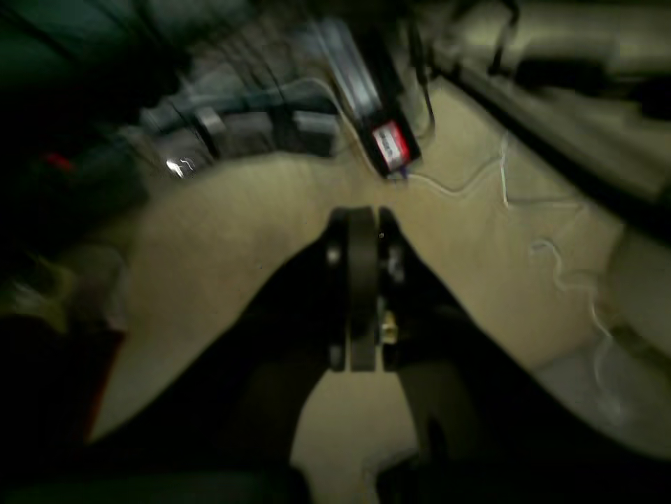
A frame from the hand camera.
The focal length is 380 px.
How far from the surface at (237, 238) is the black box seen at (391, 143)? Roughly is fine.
41 centimeters
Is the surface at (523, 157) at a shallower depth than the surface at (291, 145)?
no
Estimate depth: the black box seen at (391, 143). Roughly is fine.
79 centimeters
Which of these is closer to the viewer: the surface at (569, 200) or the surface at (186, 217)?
the surface at (186, 217)
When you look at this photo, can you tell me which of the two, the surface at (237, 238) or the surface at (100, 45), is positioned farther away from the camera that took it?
the surface at (237, 238)
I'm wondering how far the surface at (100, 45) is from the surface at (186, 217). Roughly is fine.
35 centimeters
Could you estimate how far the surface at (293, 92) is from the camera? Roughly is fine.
76 centimeters
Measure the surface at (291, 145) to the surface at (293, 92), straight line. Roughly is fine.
10 centimeters
